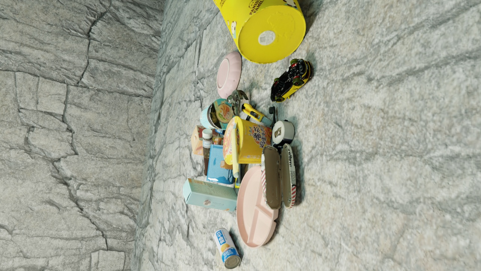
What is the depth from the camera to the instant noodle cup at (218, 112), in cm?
125.0
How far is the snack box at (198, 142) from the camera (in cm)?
136.8
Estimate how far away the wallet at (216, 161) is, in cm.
119.0
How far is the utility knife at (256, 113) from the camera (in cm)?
106.8
